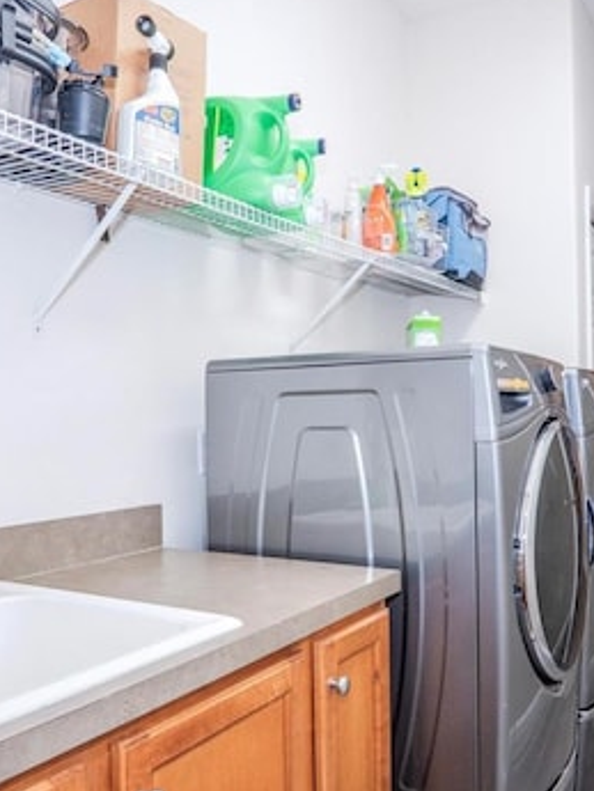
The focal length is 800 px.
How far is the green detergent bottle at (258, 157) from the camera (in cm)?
179.2
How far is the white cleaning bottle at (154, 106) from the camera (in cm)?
147.9
